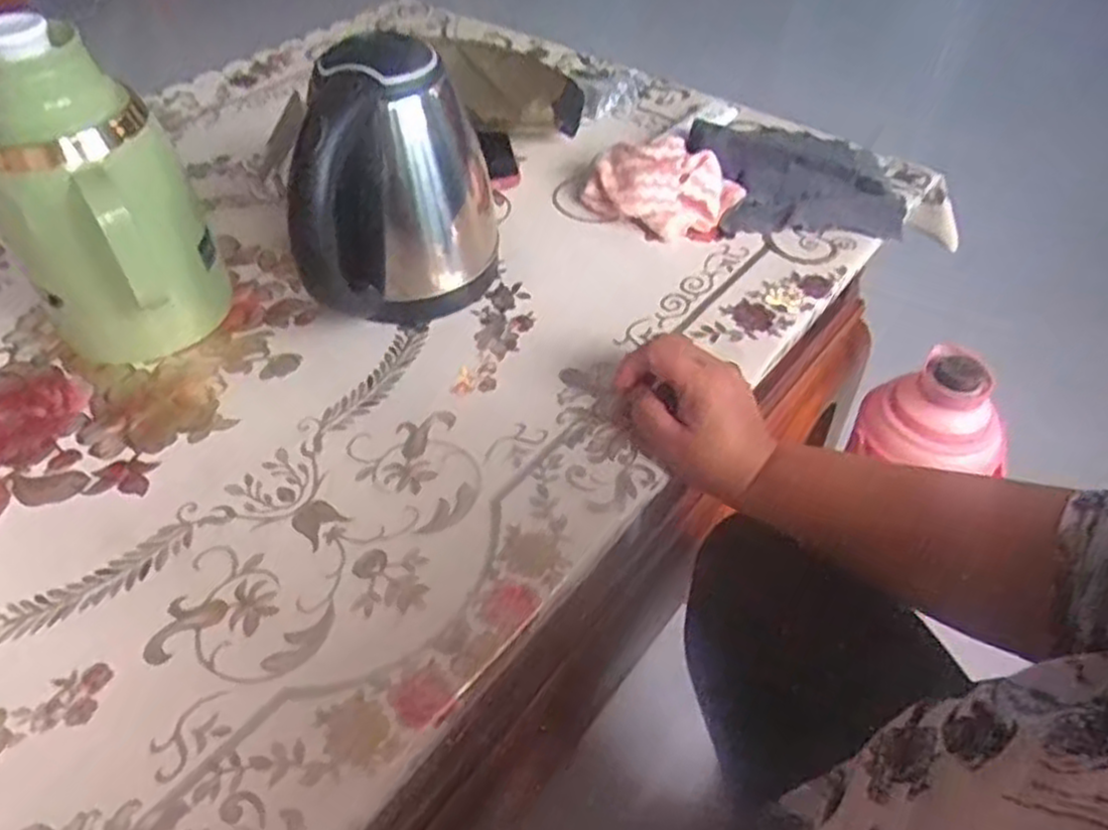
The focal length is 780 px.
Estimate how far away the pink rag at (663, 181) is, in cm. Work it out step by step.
Opposite edges: (600, 156), (732, 208)
Physical span ≈ 13.5 cm
Apparent span = √((732 − 600)² + (208 − 156)²) = 142 px
Distance from the camera = focal length × physical span ÷ apparent span = 780 × 13.5 ÷ 142 = 74.2 cm
